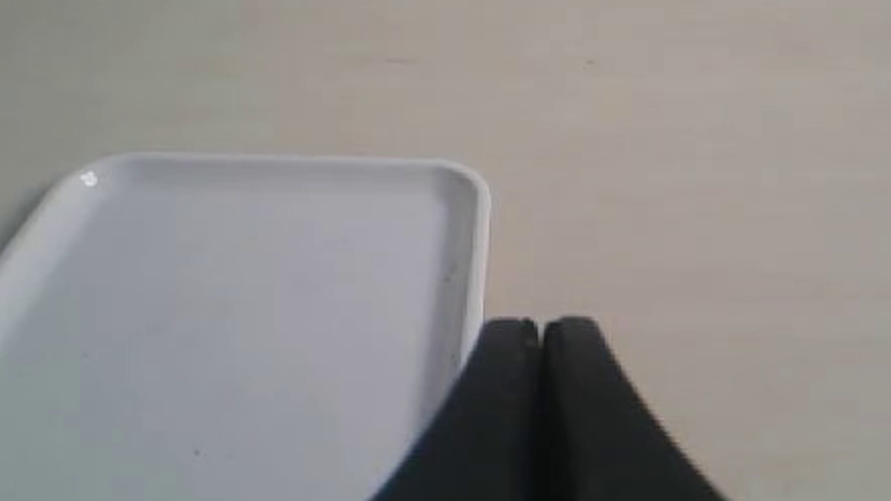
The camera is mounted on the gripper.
**What's the approach-axis offset to the tray at pixel (201, 355) from the fingertips (millimetres)? Leave out the unit.**
221

**left/right distance from the fingertips to the tray at pixel (201, 355)
(in millimetres) Leave out the unit. Use signs: + is right.**
-122

